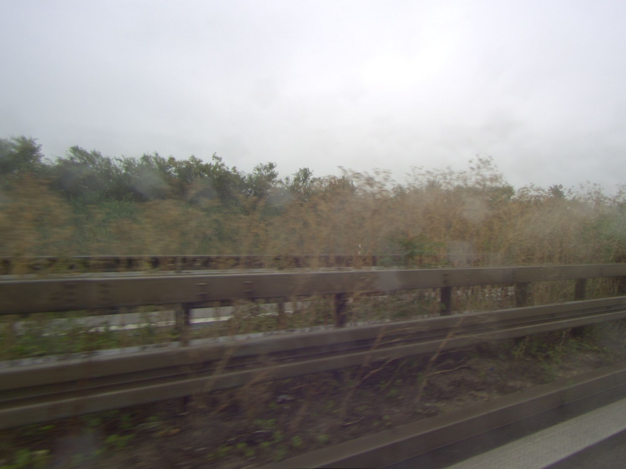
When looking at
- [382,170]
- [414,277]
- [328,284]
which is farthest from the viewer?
[382,170]

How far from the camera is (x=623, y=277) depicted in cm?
568

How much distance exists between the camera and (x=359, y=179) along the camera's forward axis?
12.5 feet

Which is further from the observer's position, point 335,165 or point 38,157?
point 38,157

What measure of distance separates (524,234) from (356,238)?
2384mm

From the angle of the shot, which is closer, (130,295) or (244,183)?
(130,295)

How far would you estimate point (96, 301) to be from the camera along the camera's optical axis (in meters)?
2.45

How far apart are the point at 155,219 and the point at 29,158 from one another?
91.1ft

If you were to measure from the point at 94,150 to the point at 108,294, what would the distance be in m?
27.2

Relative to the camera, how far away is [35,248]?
3019 millimetres

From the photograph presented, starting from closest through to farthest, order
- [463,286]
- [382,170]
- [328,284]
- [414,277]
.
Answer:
[328,284], [414,277], [382,170], [463,286]

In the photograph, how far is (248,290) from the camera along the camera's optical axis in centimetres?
290

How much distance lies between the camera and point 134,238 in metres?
2.88

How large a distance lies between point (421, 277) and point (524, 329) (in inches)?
57.0

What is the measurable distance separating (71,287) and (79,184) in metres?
27.0

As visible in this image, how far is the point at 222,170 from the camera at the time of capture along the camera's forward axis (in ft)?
96.4

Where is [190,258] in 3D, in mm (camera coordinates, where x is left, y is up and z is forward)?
(972, -182, 3134)

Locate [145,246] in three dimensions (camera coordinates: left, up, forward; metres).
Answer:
(1.19, -0.08, 2.83)

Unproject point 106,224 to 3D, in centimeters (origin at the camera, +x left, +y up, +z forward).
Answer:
(150, 7, 290)

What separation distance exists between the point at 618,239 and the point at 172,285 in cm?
640

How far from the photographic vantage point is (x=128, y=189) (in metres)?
26.7

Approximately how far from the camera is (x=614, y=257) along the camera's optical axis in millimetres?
5692
